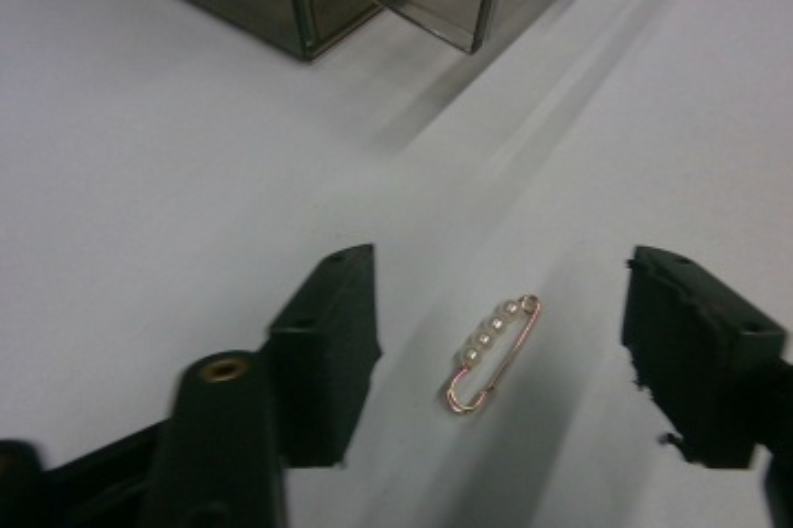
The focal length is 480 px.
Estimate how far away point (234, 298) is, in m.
0.13
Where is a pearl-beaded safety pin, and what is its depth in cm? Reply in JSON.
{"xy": [525, 306], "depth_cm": 13.4}
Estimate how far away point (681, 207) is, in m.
0.16
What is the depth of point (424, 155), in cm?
15.9
